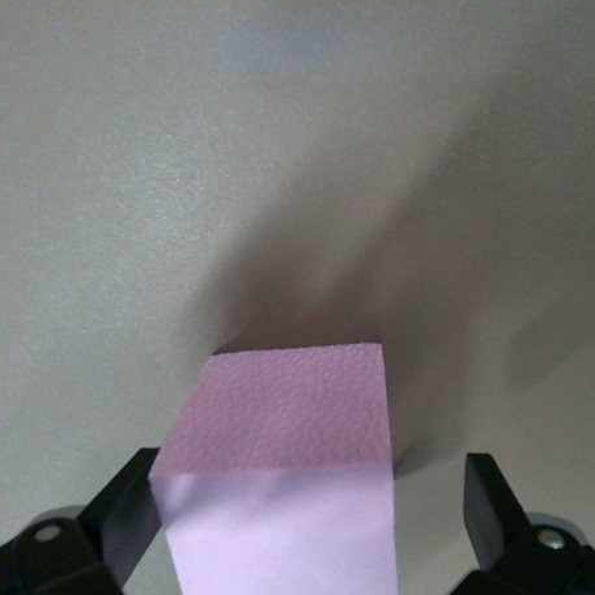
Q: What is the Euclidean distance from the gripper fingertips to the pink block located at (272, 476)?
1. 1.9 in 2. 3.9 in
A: 1. 1.9 in
